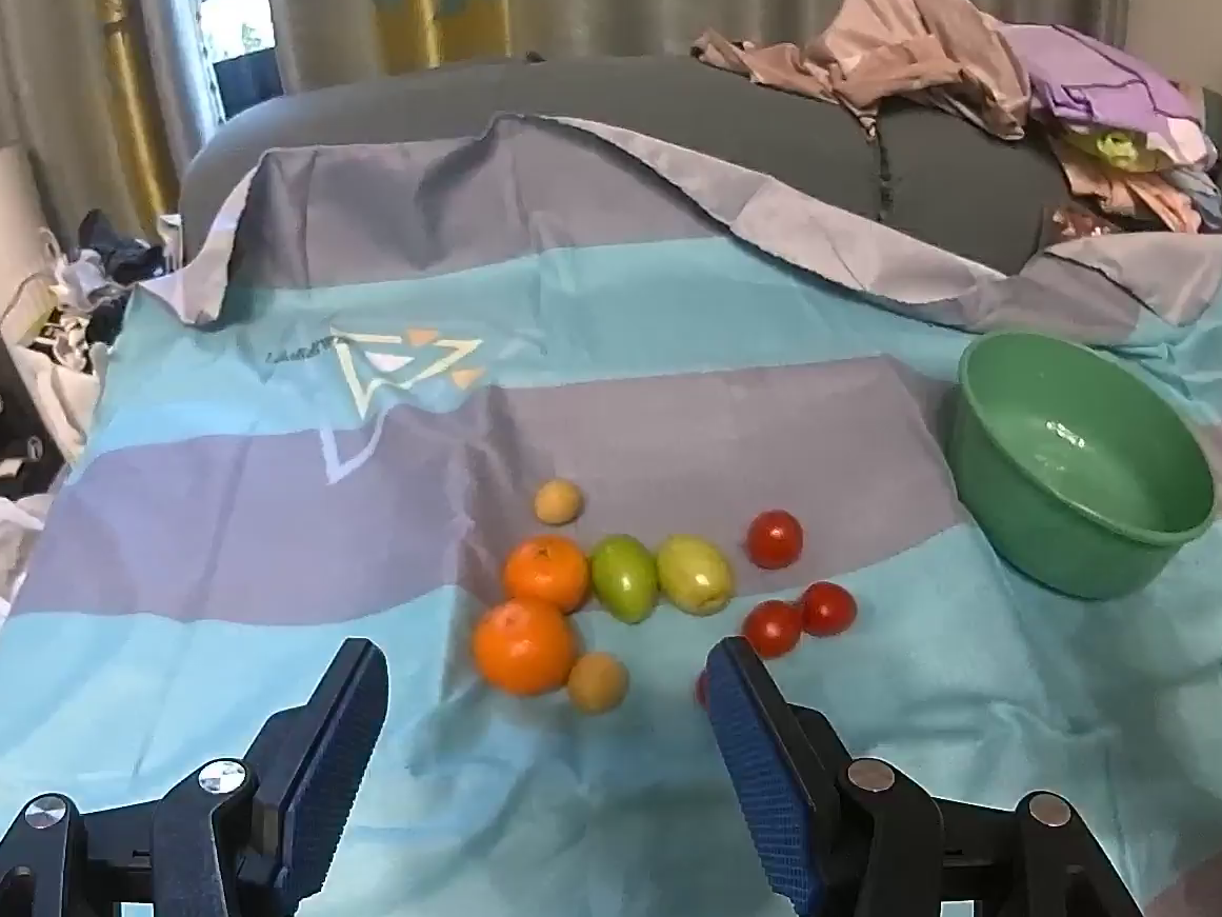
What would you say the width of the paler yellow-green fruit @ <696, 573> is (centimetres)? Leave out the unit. 3.8
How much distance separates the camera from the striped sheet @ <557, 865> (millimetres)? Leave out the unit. 219
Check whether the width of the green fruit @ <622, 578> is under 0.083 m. yes
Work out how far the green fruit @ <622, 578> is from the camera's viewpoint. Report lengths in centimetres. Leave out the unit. 31.4
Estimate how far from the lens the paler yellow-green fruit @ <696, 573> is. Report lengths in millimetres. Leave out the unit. 309
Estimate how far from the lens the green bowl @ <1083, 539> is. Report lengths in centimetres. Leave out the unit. 25.6
